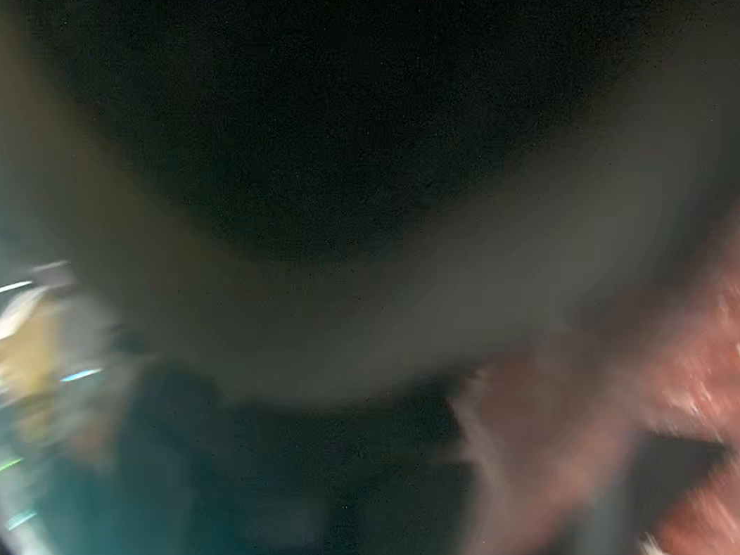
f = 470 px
Query: Estimate how far from the lens the spot at pixel (731, 292) is.
Result: Close to 49.3 centimeters.
Query: distance from camera to the spot at pixel (717, 353)?
Result: Estimated at 46.4 centimeters.
Query: Distance of the spot at pixel (708, 476) from the lens?
Result: The depth is 40.6 centimeters.
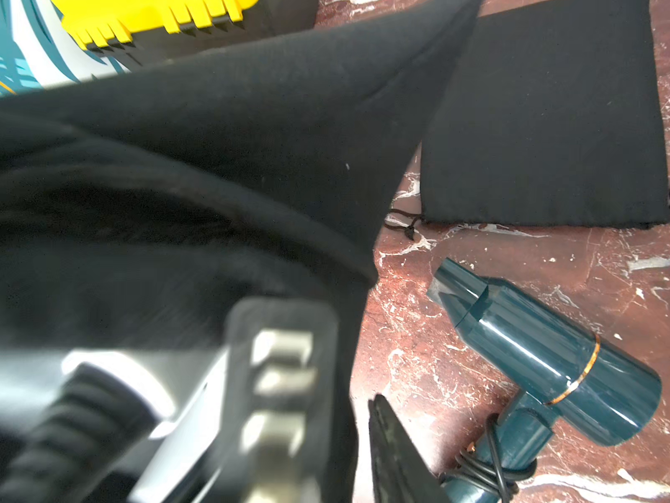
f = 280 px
Query: Estimate how far from the lens the spot at pixel (394, 269) is.
Result: Close to 33.0 centimeters.
Query: distance from camera to the spot at pixel (538, 357)?
Result: Estimated at 22.2 centimeters.
Query: Distance of the spot at pixel (647, 42) from the lens?
Result: The depth is 28.7 centimeters.
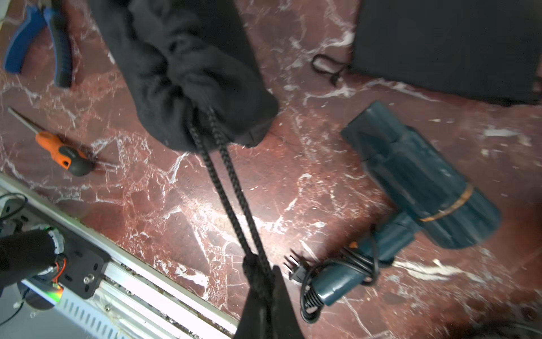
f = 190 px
Query: Estimate how far from the lens the spot at pixel (487, 121) is.
Result: Close to 23.8 centimeters.
Query: distance from camera to the spot at pixel (321, 292)?
Result: Estimated at 22.5 centimeters.
Query: Distance of the spot at pixel (73, 115) from the lens?
Result: The depth is 29.9 centimeters.
